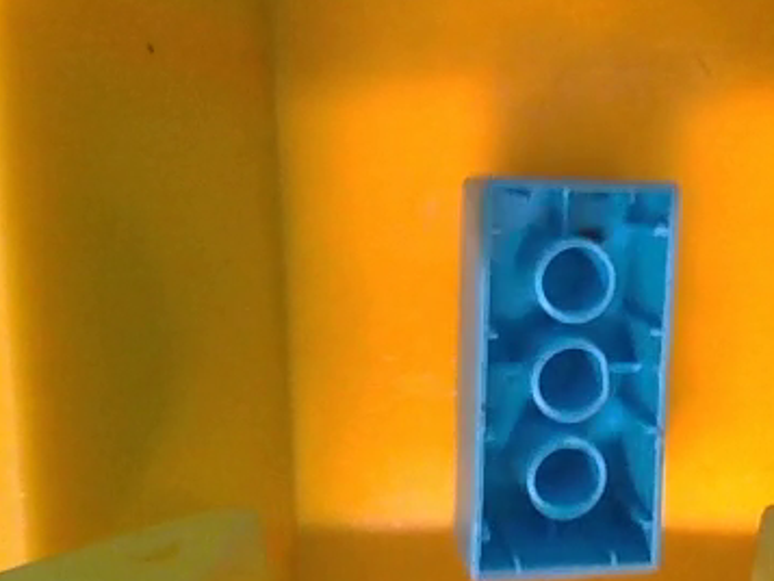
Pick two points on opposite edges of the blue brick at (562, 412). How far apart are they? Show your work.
Actual span ≈ 6.2 cm
Endpoints: (557, 578), (571, 184)
Span in the image = √((571 - 557)² + (578 - 184)²) = 394 px
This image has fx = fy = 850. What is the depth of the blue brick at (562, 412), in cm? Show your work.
Distance = focal length × actual span / span in the image = 850 × 6.2 / 394 = 13.4 cm
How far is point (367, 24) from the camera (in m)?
0.161
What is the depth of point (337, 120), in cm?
16.2
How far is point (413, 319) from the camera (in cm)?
16.4
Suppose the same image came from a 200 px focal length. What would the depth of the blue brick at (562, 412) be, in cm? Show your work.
Distance = focal length × actual span / span in the image = 200 × 6.2 / 394 = 3.1 cm
